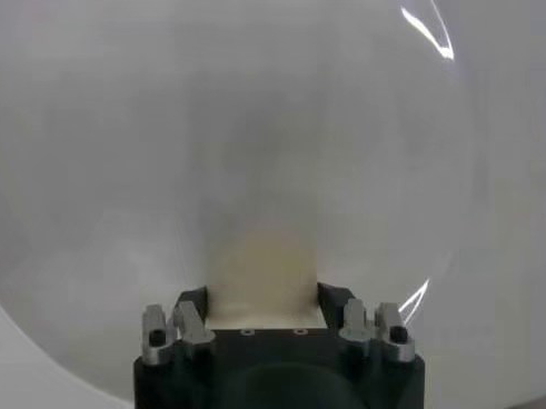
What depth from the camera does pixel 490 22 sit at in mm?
279

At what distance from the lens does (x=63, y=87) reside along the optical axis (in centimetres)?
19.5

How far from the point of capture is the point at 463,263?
29.7 cm

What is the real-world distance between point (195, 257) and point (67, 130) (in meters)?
0.106

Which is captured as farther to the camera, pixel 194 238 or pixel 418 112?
pixel 418 112

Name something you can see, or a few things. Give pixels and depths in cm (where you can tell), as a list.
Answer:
- plate (91, 200): 20.6 cm
- bun (265, 268)

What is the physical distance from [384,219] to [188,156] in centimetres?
13.9

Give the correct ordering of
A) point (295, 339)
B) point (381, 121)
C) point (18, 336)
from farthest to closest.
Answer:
1. point (381, 121)
2. point (18, 336)
3. point (295, 339)

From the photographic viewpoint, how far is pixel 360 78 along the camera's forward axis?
0.242 m

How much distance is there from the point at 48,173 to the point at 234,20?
0.139 meters

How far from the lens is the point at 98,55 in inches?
7.85

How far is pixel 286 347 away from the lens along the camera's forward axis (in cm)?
15.4

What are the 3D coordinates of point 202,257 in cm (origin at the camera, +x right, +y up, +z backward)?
(-4.6, -3.4, -23.6)

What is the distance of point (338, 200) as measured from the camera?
9.75 inches

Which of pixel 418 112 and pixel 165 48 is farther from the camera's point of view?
pixel 418 112

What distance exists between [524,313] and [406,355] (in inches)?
9.43

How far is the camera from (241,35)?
0.221 metres

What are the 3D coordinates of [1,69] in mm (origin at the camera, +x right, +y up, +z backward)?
(-142, 70, -183)
